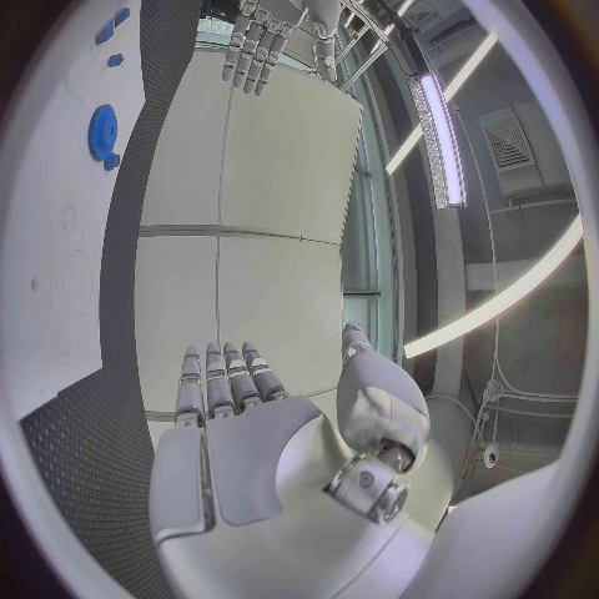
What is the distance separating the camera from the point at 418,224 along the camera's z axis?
1.465 m

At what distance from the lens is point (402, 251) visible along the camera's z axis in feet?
4.959

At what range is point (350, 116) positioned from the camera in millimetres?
809

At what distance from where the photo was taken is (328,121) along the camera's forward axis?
801 millimetres

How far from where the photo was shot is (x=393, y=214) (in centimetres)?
155.0

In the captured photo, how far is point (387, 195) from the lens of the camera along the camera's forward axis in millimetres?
1565

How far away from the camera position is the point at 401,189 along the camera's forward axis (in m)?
1.486
